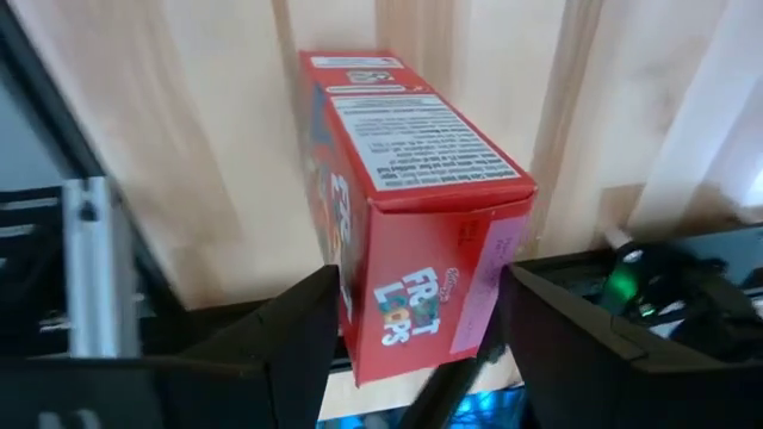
How much should the claw move across and up or down to aim at the box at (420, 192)?
(a) 0.1 inches to the left; 1.2 inches down
(b) 0.1 inches to the left; 1.2 inches up

(b) 0.1 inches to the left; 1.2 inches up

